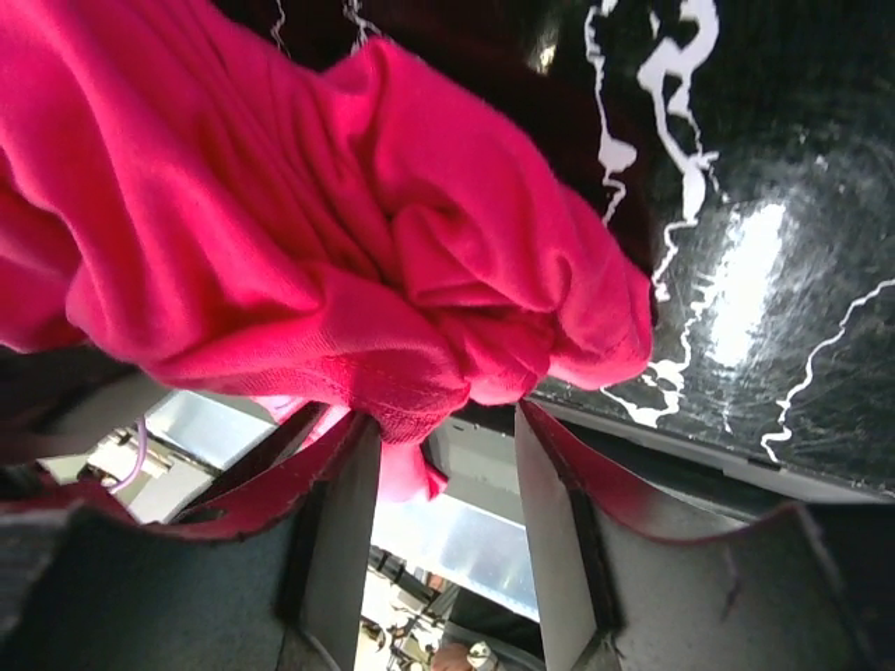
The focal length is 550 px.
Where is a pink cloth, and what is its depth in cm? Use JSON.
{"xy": [256, 224], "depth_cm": 10.0}
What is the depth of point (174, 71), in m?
0.09
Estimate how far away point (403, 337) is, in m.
0.12
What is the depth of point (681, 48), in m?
0.08
